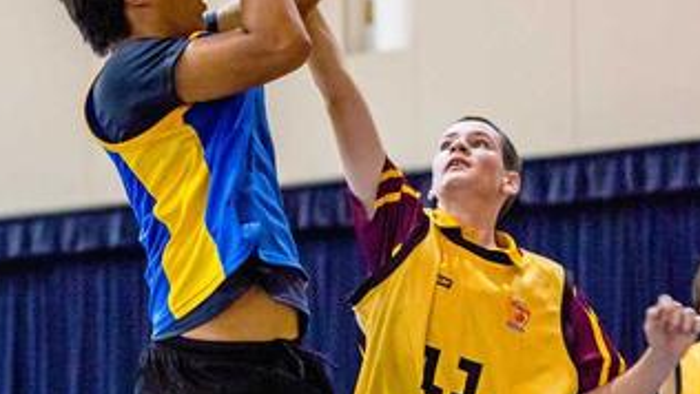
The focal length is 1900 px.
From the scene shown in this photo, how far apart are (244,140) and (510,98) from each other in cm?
825

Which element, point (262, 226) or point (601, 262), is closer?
point (262, 226)

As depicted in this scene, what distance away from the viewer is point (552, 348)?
5021 mm

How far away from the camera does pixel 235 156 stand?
4.22 meters

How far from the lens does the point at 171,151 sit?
4.22m

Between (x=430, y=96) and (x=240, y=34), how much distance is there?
8668 mm

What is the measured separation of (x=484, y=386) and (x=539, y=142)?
7.53 meters

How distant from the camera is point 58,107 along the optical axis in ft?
45.8

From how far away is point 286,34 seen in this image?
3.97 m

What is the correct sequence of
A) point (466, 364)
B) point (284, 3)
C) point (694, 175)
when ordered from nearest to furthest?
point (284, 3)
point (466, 364)
point (694, 175)

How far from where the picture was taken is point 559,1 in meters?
12.3

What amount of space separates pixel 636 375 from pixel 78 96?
962cm

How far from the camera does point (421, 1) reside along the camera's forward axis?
12733 millimetres

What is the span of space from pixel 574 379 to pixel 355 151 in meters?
0.84

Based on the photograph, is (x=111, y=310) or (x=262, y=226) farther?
(x=111, y=310)

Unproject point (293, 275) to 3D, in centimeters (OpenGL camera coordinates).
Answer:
(-13, -17, -423)

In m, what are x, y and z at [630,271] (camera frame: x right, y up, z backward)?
(1.81, -0.48, -12.25)

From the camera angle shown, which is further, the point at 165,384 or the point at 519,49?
the point at 519,49

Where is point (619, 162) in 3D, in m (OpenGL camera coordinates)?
(1.72, 0.22, -12.13)

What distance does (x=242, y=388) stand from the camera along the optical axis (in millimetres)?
4078

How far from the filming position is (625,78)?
474 inches

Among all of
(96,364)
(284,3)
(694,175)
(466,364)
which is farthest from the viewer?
(96,364)

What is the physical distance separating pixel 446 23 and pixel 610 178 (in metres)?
1.54
